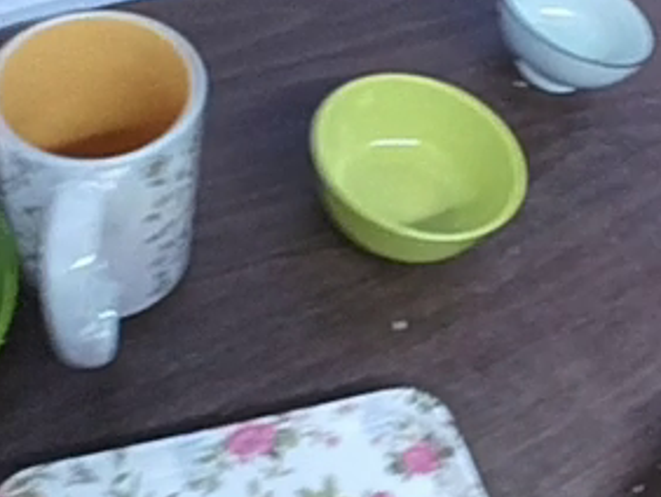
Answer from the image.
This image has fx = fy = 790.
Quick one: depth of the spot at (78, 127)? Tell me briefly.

The depth is 13.8 inches.

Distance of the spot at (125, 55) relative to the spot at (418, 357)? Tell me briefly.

Straight line: 8.0 inches.

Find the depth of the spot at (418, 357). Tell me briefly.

I'd say 15.6 inches.

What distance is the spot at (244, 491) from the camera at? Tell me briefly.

It's about 13.2 inches away.

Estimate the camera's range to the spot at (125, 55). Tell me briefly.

The depth is 13.0 inches.

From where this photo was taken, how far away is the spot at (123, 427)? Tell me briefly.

That's 13.6 inches.

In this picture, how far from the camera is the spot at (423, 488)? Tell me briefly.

Approximately 13.8 inches.

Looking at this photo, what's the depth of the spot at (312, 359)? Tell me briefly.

It's about 15.1 inches away.

